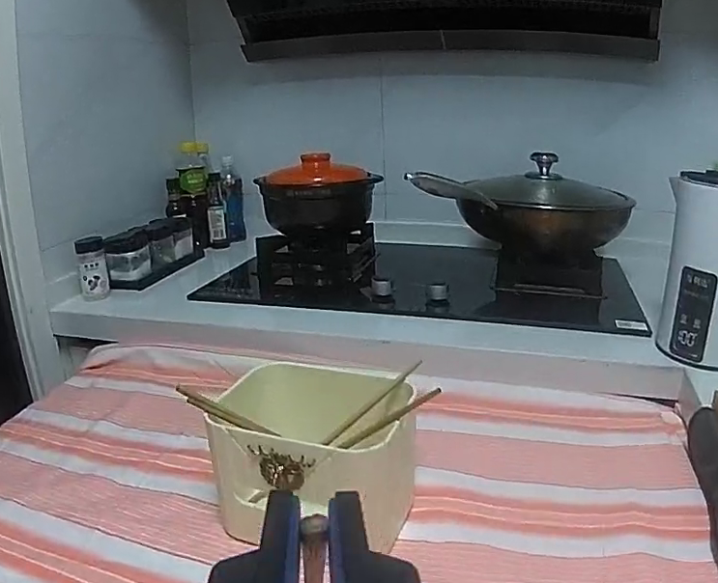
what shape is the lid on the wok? round, slightly domed
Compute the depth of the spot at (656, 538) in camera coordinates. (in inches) approx. 18.2 in
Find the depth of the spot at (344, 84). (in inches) approx. 51.4 in
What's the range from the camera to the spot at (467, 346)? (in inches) approx. 30.9 in
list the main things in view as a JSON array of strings ["cream container", "wooden chopsticks", "striped cloth", "black pot with orange lid", "wok with lid", "gas stove", "white kettle", "bottles", "spice jars", "range hood", "gripper"]
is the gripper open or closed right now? It's slightly open, with a brown round-ended thing between the jaws.
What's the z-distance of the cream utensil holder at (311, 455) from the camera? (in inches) approx. 17.3 in
